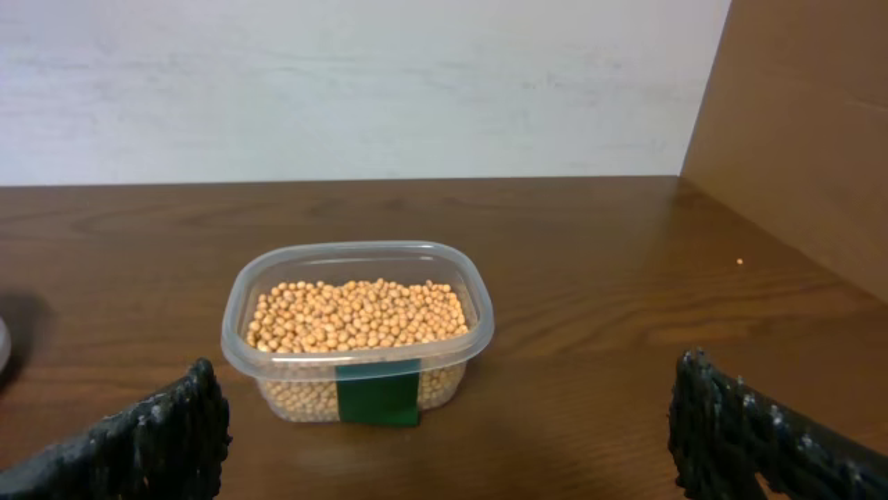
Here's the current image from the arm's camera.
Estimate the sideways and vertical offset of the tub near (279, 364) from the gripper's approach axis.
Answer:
8cm to the left, 8cm down
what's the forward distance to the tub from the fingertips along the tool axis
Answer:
roughly 11cm
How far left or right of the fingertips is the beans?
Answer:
5cm to the left
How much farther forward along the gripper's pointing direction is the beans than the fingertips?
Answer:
roughly 16cm
